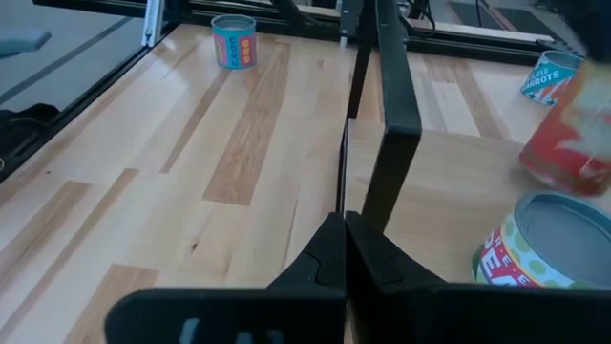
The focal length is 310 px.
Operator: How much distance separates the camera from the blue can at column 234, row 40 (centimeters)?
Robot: ~45.0 centimeters
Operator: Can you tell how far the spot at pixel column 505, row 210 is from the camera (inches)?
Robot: ~10.1 inches
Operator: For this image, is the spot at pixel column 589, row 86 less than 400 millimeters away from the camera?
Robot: yes
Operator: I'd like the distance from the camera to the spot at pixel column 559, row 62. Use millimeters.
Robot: ~449 millimeters
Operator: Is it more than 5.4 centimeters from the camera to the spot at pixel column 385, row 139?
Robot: yes
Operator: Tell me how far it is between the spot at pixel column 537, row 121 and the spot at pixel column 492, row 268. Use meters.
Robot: ~0.351 meters
